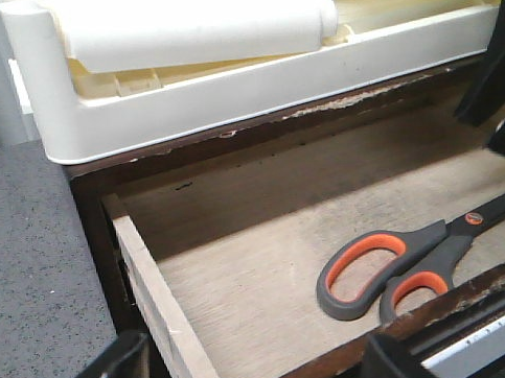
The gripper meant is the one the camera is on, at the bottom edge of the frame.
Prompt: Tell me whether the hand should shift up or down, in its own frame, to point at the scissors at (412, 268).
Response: Down

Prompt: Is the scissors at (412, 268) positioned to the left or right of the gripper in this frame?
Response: Right

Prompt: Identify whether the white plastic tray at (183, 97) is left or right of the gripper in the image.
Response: Left

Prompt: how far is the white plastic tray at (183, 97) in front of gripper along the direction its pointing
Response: ~16.8 centimetres

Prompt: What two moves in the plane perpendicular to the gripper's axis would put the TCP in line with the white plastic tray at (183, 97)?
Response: Left 3.4 centimetres / up 4.0 centimetres

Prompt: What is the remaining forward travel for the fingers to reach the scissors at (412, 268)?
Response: ~18.1 centimetres

